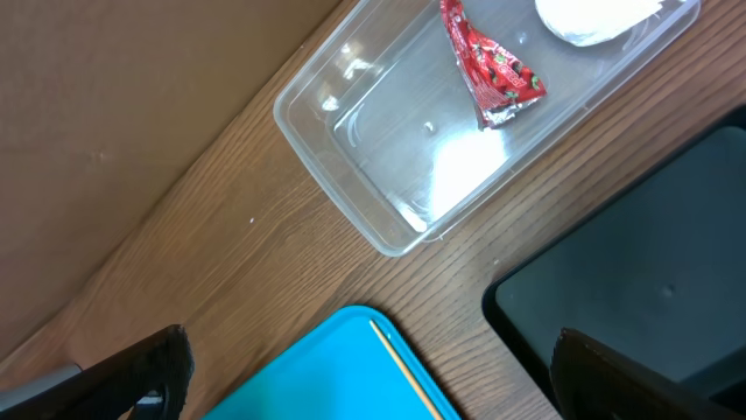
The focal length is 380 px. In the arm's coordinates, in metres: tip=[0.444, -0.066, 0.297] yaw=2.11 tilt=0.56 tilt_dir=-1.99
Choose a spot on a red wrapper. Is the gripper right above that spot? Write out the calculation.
Red wrapper: at (506, 86)
Where the gripper would land: (474, 248)
Gap right in the picture ≈ 0.032 m
Gap up in the picture ≈ 0.156 m
Picture right, in the arm's axes = (cos(yaw), sin(yaw)) = (cos(2.11), sin(2.11)) = (-0.513, 0.858)
Picture up, in the arm's axes = (-sin(yaw), cos(yaw)) = (-0.858, -0.513)
Move = gap right × picture right + gap up × picture up = 0.032 × (-0.513, 0.858) + 0.156 × (-0.858, -0.513) = (-0.150, -0.053) m
Target = tip + move = (0.444, -0.066) + (-0.150, -0.053) = (0.294, -0.119) m
Length of the move = √((-0.150)² + (-0.053)²) = 0.159 m
Lined up (within 0.02 m)? 0.159 ≥ 0.02, so no
